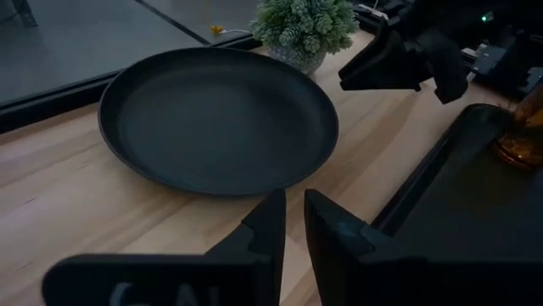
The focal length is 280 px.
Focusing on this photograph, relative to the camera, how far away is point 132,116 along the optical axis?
0.288 metres

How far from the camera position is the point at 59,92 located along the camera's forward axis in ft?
0.987

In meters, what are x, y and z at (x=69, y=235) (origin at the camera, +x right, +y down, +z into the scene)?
(-0.152, 0.060, 0.203)

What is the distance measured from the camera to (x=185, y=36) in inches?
86.64

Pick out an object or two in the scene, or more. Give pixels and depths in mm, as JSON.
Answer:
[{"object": "plate", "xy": [212, 119], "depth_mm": 308}]

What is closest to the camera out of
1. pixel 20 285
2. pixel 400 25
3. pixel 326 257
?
pixel 326 257

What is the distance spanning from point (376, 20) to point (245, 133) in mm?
490

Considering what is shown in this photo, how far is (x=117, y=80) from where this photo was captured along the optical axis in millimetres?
292

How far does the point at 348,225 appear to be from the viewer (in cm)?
7.4

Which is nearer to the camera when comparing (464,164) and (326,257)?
(326,257)

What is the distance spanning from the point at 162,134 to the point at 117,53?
2003mm

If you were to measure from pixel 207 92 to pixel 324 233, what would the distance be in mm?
289

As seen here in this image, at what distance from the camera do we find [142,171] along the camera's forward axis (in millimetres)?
229

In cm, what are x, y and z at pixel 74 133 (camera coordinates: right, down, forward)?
(-20.4, -2.3, 27.8)

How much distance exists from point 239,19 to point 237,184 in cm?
270.9

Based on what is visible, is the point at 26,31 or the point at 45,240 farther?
the point at 26,31

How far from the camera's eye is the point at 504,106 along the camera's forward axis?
0.480 metres

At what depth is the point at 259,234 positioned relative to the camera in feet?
0.222
